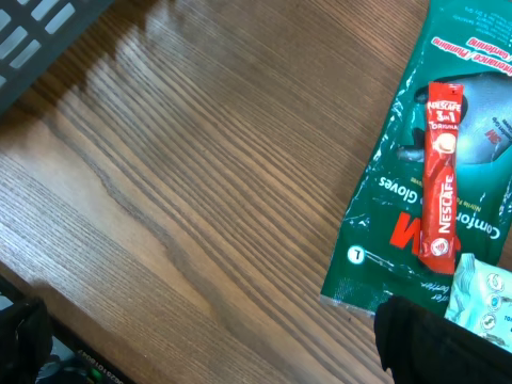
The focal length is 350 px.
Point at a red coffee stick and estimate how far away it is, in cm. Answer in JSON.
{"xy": [444, 107], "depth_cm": 28.1}
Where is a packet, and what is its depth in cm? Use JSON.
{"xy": [486, 48], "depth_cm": 28.6}
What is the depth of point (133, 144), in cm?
30.0
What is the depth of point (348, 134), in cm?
30.2
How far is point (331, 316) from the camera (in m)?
0.296
